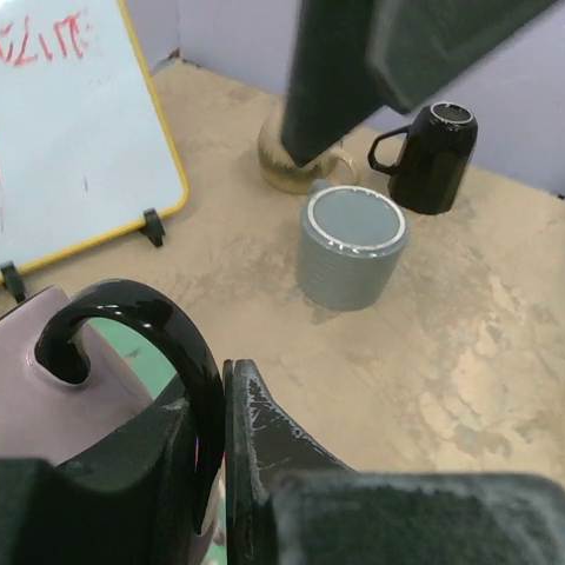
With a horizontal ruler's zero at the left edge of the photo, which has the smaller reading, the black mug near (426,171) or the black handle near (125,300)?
the black handle
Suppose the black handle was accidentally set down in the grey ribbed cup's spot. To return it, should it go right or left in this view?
left
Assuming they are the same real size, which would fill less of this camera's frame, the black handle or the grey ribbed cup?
the grey ribbed cup
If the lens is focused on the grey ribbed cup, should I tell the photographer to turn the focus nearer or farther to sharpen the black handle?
nearer
